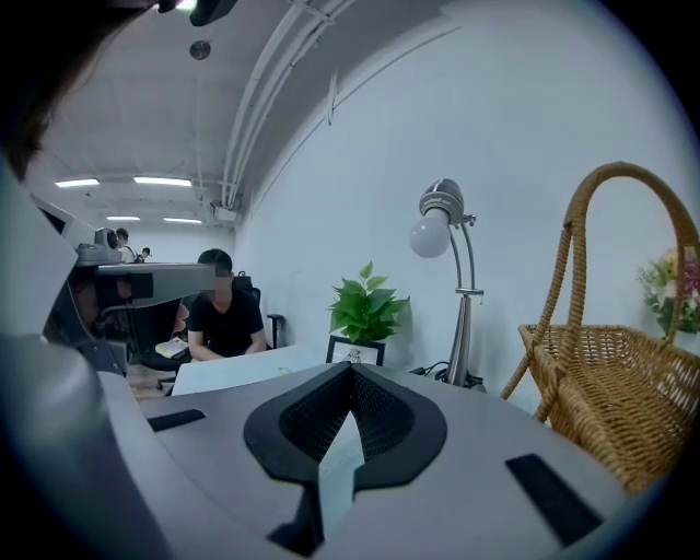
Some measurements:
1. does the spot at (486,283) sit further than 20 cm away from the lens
yes
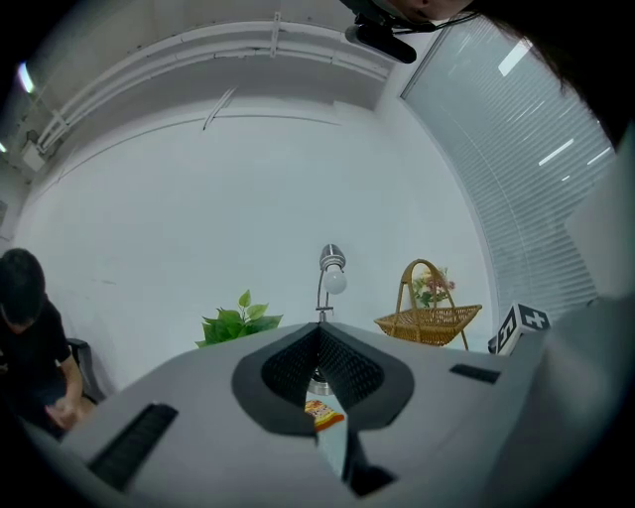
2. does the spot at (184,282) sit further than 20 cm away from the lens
yes
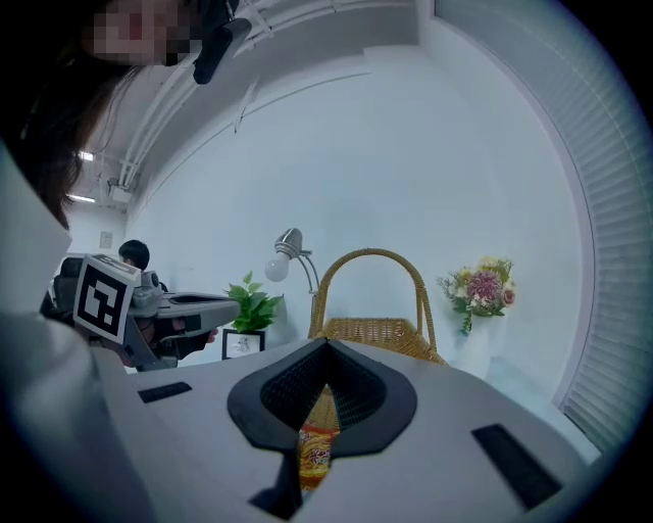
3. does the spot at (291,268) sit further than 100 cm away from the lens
no
